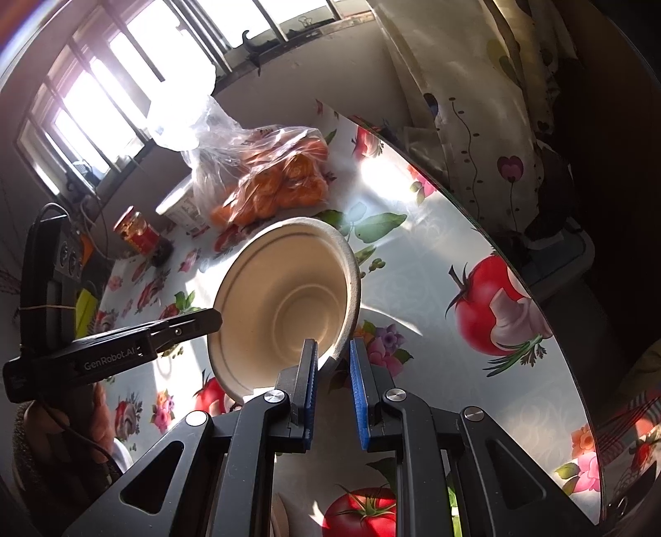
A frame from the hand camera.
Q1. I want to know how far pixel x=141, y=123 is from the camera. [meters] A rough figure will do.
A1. 0.44 meters

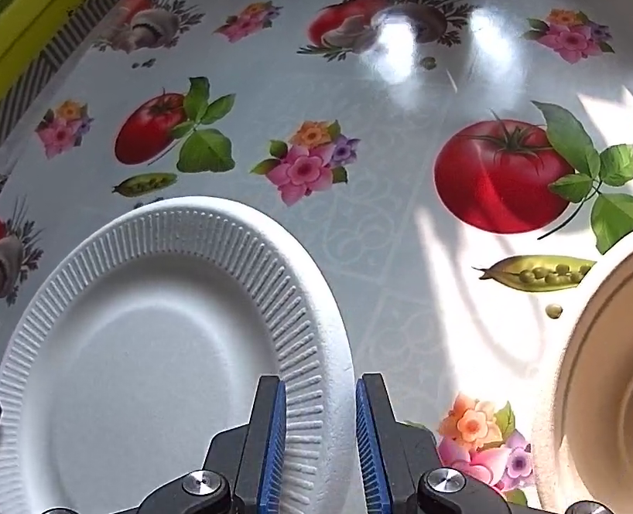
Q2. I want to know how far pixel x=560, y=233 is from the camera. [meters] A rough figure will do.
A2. 0.19 meters

